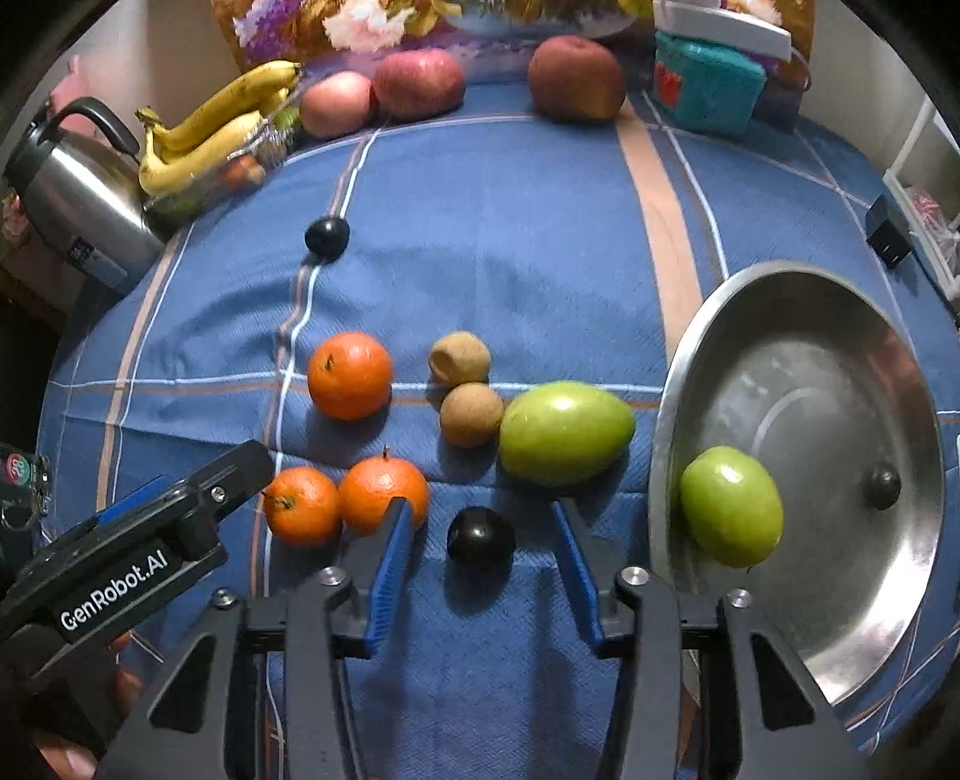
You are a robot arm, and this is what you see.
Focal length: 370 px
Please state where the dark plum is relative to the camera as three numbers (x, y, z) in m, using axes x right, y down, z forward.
(0.001, 0.045, 0.131)
